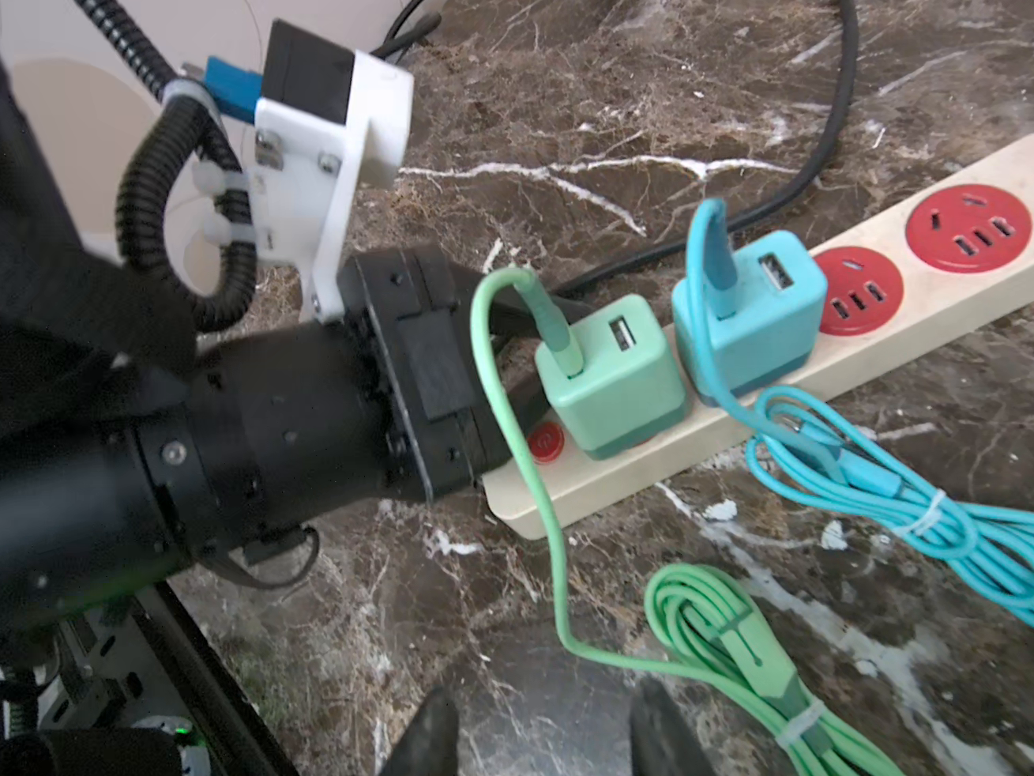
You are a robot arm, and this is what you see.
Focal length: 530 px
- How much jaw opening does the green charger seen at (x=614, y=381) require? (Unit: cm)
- roughly 4.0 centimeters
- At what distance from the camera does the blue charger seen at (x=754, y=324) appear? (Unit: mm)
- roughly 156 millimeters
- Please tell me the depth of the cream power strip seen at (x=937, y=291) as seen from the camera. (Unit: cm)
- roughly 18.5 centimeters
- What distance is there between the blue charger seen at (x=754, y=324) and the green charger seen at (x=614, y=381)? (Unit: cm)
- roughly 4.4 centimeters
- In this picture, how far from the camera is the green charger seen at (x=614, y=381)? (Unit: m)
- roughly 0.167 meters
